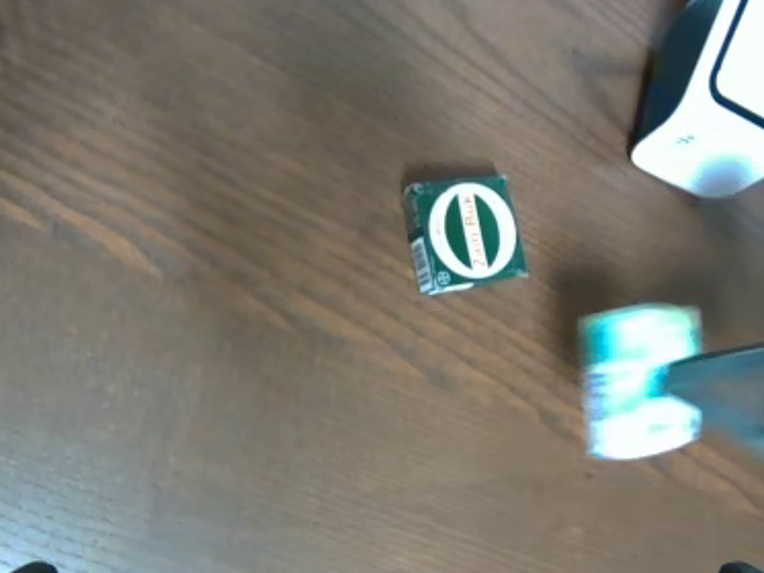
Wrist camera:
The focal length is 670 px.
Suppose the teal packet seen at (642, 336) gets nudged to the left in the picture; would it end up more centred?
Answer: yes
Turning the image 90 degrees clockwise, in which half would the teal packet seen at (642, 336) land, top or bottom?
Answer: bottom
